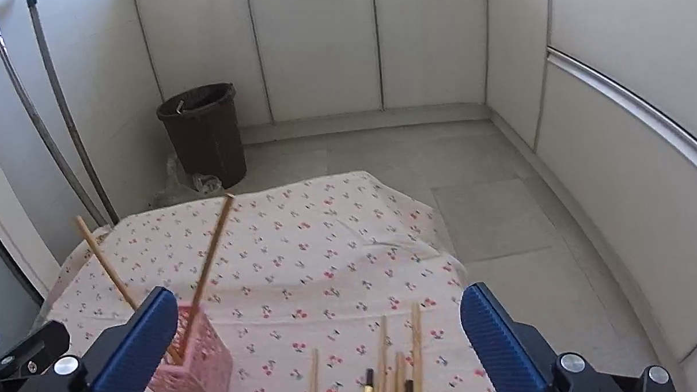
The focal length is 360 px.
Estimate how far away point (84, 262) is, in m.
0.559
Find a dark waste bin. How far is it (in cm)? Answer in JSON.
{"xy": [199, 119], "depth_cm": 97.1}
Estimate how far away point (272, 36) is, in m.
1.104
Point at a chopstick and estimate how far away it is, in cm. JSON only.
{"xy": [314, 366], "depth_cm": 34.3}
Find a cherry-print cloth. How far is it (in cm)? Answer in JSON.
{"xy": [318, 257], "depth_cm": 46.8}
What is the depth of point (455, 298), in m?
0.390
